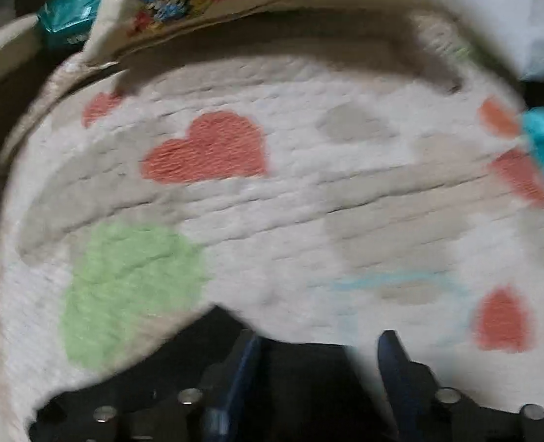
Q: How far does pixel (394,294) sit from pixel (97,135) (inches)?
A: 10.2 inches.
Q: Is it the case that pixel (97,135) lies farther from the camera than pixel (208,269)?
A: Yes.
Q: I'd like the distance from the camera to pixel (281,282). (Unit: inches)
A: 6.7 inches.
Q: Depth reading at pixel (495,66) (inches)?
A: 13.9 inches.
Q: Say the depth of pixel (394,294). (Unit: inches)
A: 6.8 inches.
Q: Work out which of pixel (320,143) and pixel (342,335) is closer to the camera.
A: Pixel (342,335).
